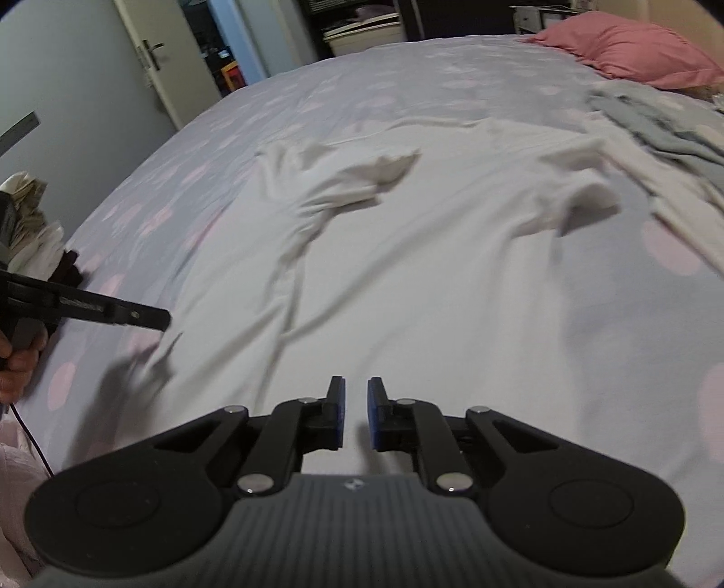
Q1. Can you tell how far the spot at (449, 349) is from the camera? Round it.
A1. 8 in

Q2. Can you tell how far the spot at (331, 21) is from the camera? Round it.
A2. 75 in

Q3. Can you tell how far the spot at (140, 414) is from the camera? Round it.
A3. 9 in

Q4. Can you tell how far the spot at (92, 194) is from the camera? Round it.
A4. 55 in

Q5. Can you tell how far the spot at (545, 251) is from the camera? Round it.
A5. 9 in

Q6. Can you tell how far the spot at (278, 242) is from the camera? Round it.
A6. 13 in

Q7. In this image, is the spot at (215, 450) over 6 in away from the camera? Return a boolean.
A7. false

